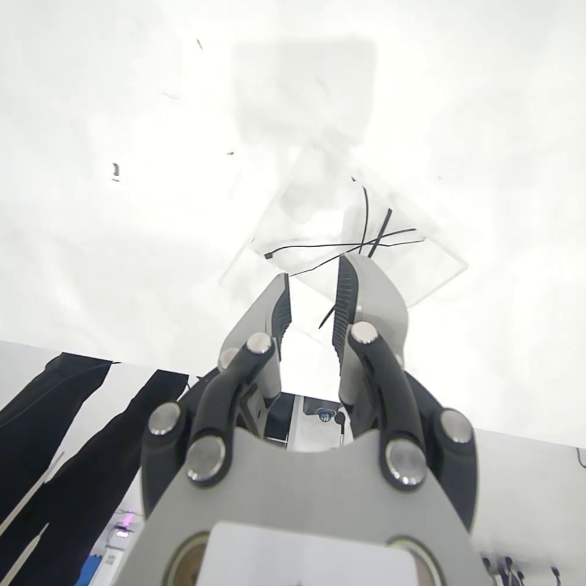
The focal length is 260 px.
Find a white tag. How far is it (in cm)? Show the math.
Pixel: (250, 563)
Edges: (203, 562), (414, 562)
Size in the image = 414 - 203 = 211 px
True size ≈ 3.4 cm
Distance = focal length * true size / size in the image = 260 * 3.4 / 211 = 4.2 cm
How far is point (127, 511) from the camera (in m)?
3.362
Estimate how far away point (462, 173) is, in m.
0.139
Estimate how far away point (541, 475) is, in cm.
150.7
